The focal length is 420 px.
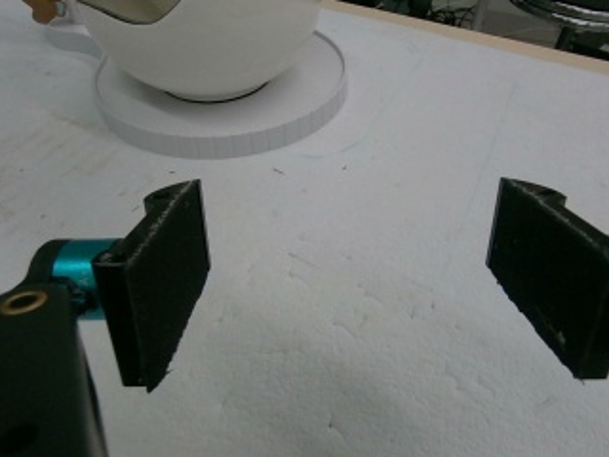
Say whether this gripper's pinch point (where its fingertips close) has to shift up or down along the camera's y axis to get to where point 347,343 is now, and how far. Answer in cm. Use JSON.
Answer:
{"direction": "down", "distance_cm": 3.8}

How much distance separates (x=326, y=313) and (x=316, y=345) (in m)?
0.01

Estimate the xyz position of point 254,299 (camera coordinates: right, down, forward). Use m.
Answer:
(-0.021, 0.030, 0.173)

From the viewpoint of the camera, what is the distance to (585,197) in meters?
0.21

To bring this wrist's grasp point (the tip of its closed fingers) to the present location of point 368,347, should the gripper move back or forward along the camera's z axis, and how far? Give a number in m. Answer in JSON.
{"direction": "forward", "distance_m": 0.046}

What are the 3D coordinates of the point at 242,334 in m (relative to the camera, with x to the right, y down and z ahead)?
(-0.024, 0.041, 0.162)

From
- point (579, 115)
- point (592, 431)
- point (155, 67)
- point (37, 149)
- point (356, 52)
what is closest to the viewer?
point (592, 431)

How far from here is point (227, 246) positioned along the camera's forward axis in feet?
0.63

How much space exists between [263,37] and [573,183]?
7.18 inches

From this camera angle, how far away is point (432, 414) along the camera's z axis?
0.464 feet

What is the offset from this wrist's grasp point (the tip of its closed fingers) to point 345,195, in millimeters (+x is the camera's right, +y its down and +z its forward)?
(10, -24, 103)

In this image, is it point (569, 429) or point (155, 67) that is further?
point (155, 67)

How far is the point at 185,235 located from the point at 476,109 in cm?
23.5

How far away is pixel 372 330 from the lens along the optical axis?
163mm

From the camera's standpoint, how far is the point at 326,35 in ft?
1.12

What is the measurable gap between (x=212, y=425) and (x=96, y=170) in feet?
0.51

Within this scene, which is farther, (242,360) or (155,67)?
(155,67)

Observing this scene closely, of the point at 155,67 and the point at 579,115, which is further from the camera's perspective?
the point at 579,115

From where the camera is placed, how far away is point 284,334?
162mm

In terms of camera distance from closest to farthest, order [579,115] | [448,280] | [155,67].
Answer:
[448,280], [155,67], [579,115]

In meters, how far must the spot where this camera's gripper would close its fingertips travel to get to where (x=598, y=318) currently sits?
0.06

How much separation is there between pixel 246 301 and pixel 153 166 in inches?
4.14

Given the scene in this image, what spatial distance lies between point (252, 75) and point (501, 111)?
0.534 feet

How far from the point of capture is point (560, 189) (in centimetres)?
21.7

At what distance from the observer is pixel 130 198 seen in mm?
214

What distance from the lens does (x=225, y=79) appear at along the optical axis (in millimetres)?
222

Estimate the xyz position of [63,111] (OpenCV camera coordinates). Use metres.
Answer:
(-0.154, -0.075, 0.268)
